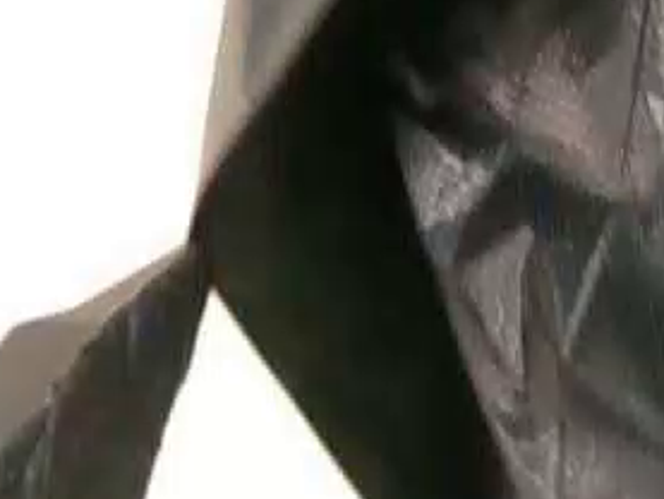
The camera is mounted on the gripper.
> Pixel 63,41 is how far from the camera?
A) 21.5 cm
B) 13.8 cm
A
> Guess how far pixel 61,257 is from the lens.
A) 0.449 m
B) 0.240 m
B
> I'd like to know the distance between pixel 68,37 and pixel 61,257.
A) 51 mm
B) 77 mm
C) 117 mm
A
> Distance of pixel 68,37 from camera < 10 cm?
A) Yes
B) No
B
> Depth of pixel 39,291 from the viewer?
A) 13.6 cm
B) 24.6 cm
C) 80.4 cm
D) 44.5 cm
B
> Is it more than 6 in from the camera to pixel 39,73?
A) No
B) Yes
B
